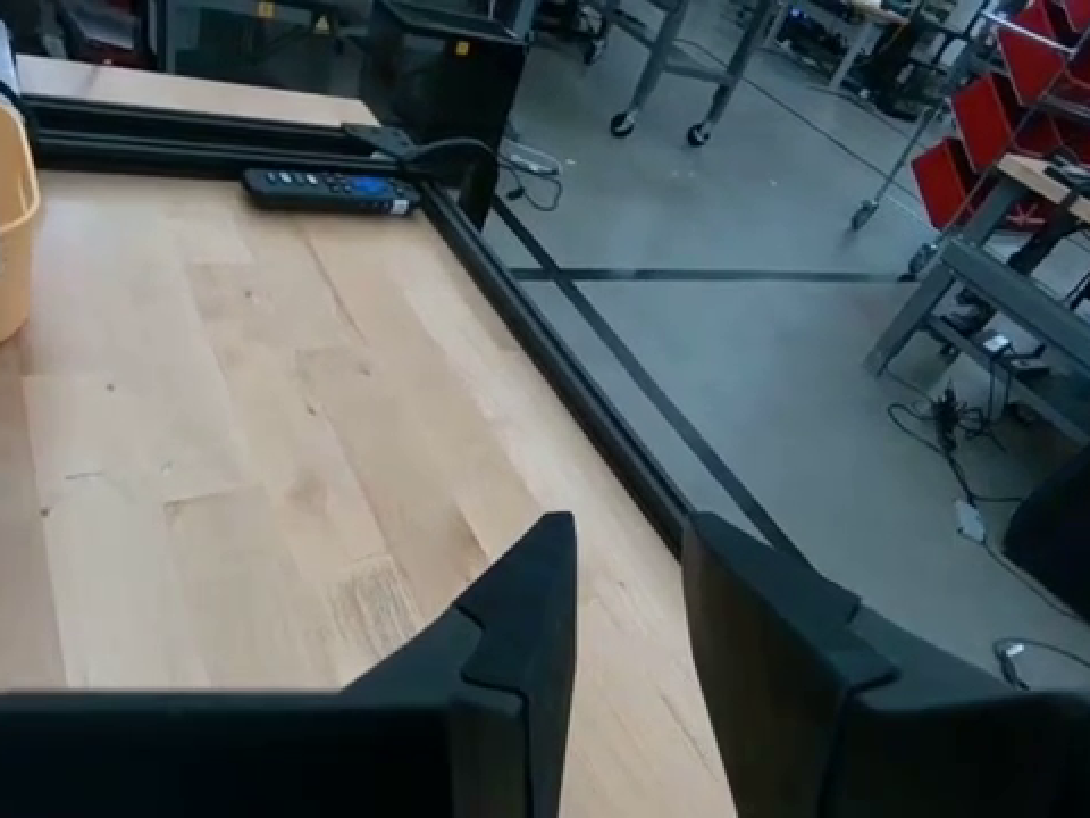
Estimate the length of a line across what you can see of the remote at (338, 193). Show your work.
Physical size ≈ 13.7 cm
Opposite edges: (243, 187), (417, 198)
Apparent size = sqrt((417 - 243)^2 + (198 - 187)^2) = 174 px
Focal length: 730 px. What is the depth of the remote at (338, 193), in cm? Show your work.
Distance from the camera = focal length * physical size / apparent size = 730 * 13.7 / 174 = 57.5 cm
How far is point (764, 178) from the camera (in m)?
4.007
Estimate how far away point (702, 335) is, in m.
2.469
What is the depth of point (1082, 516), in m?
1.990
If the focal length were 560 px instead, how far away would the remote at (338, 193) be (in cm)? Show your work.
Distance from the camera = focal length * physical size / apparent size = 560 * 13.7 / 174 = 44.1 cm
